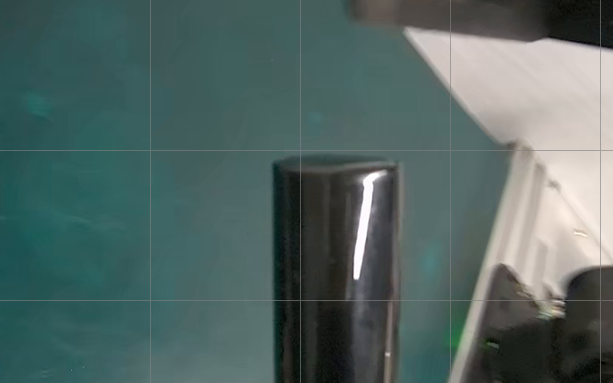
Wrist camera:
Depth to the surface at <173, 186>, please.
0.33 meters

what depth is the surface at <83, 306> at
0.27 meters

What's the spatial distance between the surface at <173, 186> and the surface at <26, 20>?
0.12 meters

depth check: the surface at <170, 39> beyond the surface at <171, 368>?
yes

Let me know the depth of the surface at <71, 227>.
0.28 meters

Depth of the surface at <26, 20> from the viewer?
0.31 meters

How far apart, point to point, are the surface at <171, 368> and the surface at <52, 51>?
0.19 meters

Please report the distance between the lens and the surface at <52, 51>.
0.31 meters

